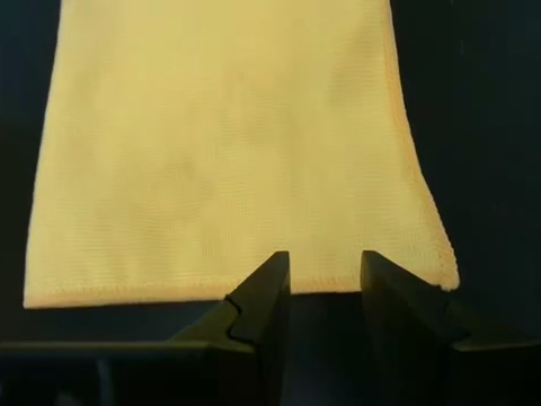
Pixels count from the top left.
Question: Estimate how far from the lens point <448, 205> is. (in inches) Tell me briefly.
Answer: Approximately 6.3 inches.

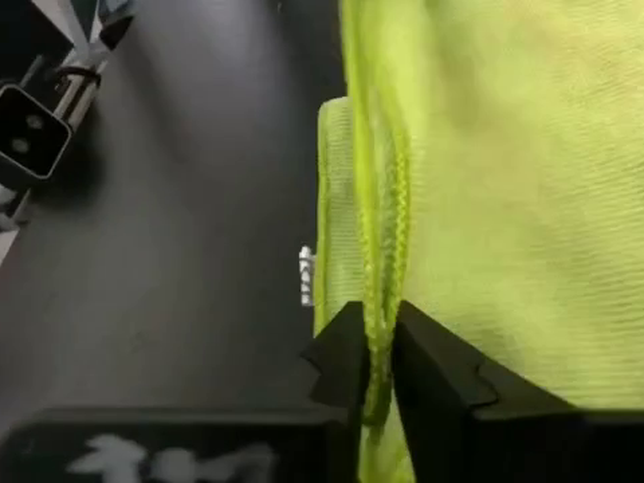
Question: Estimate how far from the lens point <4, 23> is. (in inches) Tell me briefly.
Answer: Approximately 83.5 inches.

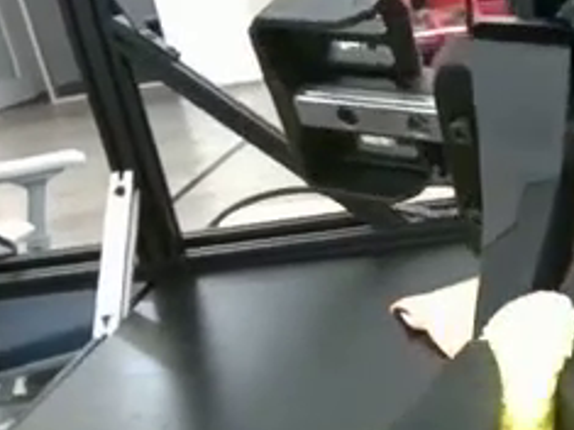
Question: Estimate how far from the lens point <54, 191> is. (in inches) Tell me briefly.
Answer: Approximately 79.2 inches.

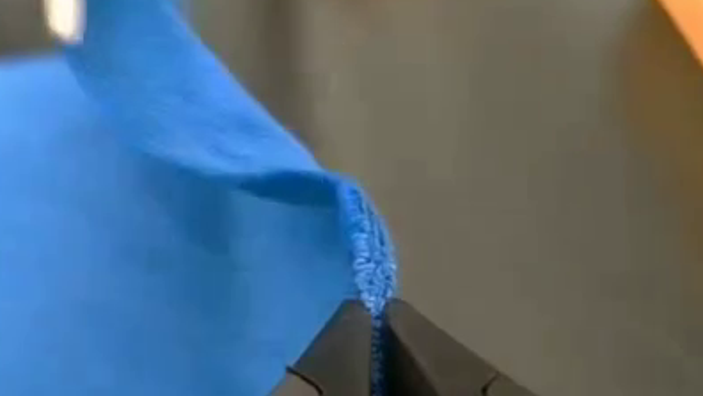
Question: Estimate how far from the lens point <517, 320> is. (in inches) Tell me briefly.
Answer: Approximately 9.1 inches.

